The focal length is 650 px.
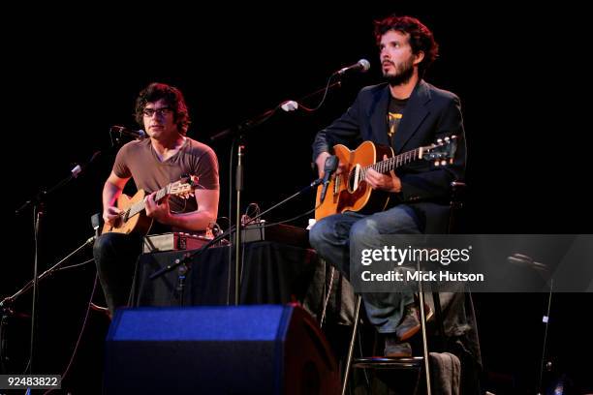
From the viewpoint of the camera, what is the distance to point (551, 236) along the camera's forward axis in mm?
4625

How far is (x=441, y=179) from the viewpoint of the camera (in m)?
3.33

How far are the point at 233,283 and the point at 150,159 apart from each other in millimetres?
1540

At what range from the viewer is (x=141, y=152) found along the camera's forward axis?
193 inches

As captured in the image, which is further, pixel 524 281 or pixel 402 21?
pixel 524 281

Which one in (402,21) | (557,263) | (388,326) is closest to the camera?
(388,326)

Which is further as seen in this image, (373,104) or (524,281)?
(524,281)

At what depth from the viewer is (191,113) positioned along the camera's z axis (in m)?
6.16

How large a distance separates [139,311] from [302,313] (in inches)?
26.4

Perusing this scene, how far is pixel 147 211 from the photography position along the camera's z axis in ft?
14.6

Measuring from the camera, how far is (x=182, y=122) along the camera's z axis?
4.95 m

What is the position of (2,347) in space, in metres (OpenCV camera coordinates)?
(-2.20, 1.12, 4.88)

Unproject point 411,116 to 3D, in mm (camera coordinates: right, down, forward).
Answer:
(625, -441, 3551)

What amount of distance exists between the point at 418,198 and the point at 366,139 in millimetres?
576

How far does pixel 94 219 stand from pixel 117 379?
281 centimetres

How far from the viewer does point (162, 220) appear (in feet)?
14.6

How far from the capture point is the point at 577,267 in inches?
177

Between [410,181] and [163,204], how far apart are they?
1862 mm

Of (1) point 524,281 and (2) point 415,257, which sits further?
(1) point 524,281

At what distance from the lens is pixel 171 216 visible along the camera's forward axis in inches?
175

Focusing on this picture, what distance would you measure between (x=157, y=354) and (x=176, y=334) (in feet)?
0.33

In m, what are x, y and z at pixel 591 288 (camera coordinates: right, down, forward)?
(2.04, 0.63, 4.51)

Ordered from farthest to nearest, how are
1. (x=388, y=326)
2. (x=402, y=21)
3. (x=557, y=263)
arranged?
(x=557, y=263) → (x=402, y=21) → (x=388, y=326)
